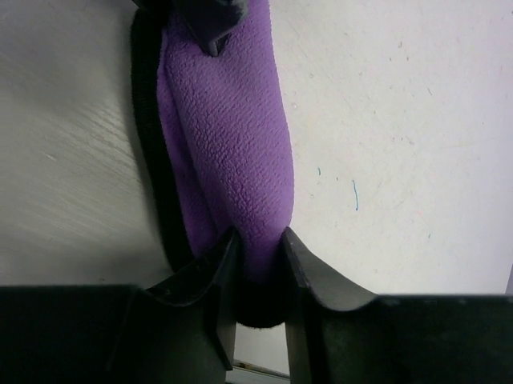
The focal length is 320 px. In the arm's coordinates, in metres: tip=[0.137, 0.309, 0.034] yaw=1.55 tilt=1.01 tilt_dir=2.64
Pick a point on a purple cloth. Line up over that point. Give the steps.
Purple cloth: at (221, 112)
Going straight down, the gripper lands at: (230, 228)
Error right in the picture ≈ -0.028 m
Error up in the picture ≈ 0.051 m
Picture right, in the arm's axes = (cos(yaw), sin(yaw)) = (cos(1.55), sin(1.55)) = (0.021, 1.000)
Picture up, in the arm's axes = (-sin(yaw), cos(yaw)) = (-1.000, 0.021)
Move = error right × picture right + error up × picture up = -0.028 × (0.021, 1.000) + 0.051 × (-1.000, 0.021) = (-0.052, -0.027) m
Target = tip + move = (0.137, 0.309) + (-0.052, -0.027) = (0.085, 0.282) m
Distance to move = √((-0.052)² + (-0.027)²) = 0.059 m
Lined up before moving (within 0.02 m)? 0.059 ≥ 0.02, so no
